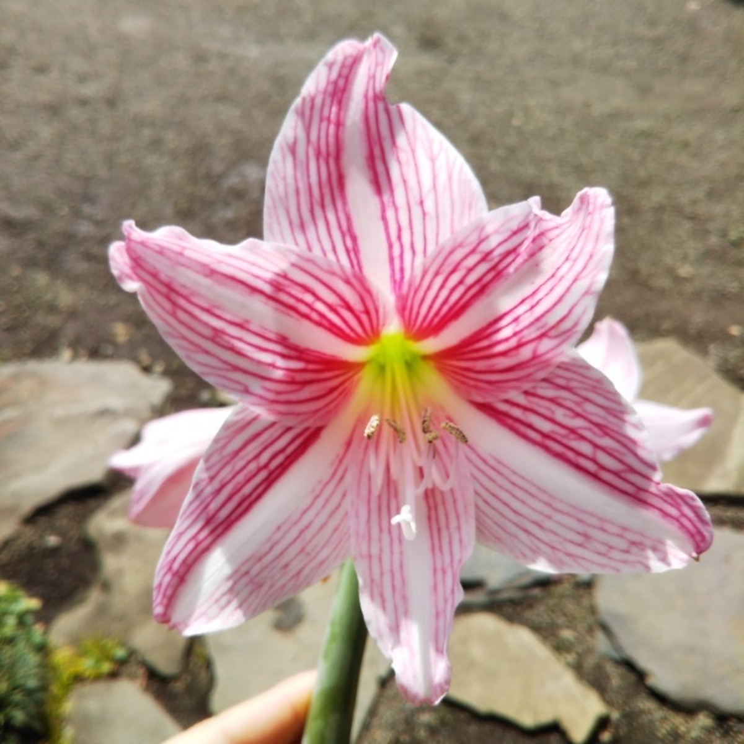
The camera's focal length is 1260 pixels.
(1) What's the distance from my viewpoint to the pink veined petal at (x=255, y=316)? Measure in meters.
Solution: 0.271 m, roughly.
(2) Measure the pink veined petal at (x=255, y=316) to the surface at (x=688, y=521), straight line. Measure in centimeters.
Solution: Estimated: 10.2 cm.
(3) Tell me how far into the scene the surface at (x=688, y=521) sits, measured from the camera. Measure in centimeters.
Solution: Around 26.7 cm.
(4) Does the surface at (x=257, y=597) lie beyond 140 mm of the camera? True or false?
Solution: true
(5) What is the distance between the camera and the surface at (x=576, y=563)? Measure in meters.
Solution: Estimated at 0.274 m.
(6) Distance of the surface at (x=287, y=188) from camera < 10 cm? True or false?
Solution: false
